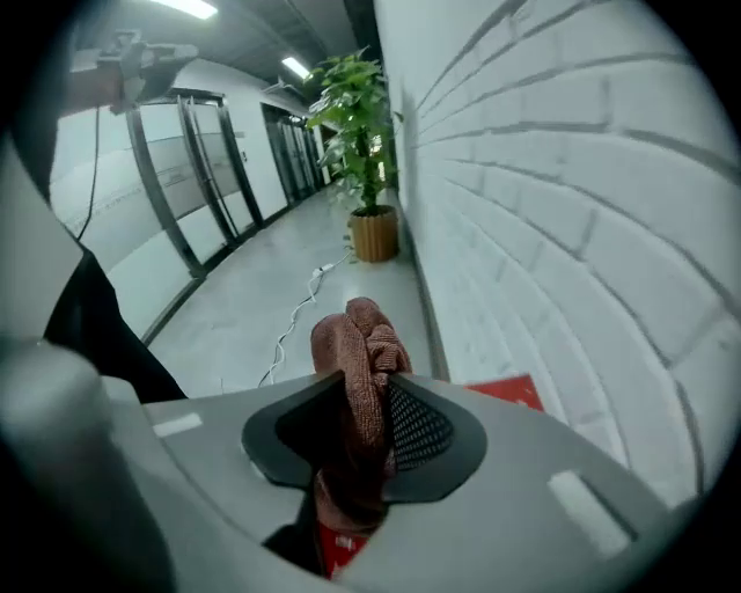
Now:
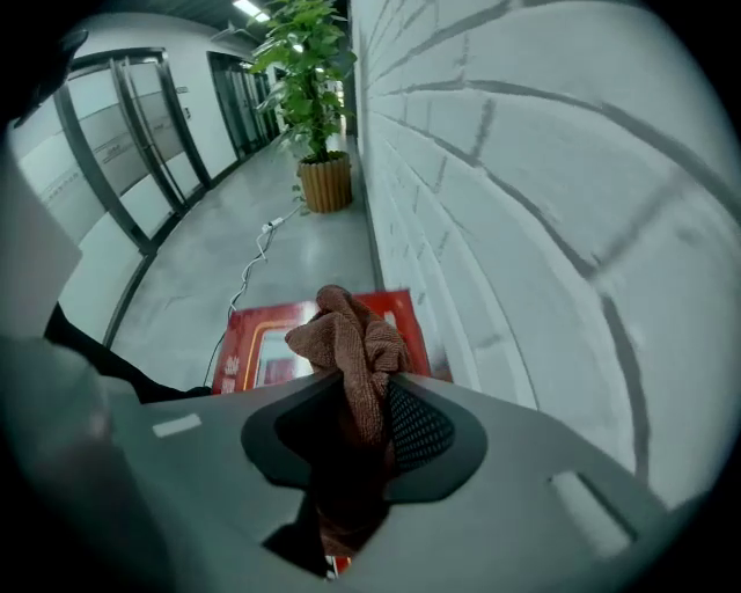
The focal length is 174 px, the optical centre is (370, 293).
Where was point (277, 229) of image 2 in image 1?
[327, 275]
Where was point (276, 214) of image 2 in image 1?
[326, 260]
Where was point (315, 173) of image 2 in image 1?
[366, 225]
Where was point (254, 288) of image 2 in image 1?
[302, 330]
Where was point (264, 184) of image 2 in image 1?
[314, 230]
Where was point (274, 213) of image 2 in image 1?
[325, 259]
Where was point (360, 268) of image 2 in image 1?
[411, 321]
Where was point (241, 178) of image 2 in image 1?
[291, 222]
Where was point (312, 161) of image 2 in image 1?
[362, 214]
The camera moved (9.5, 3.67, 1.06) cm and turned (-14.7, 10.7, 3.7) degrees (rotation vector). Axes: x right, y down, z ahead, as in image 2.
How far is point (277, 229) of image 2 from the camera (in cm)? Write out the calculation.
Match in image 1: (327, 275)
Lens distortion: too large to triangulate
Estimated depth: about 117.1 cm
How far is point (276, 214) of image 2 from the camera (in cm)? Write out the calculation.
Match in image 1: (326, 260)
Lens distortion: too large to triangulate
Estimated depth: about 129.8 cm
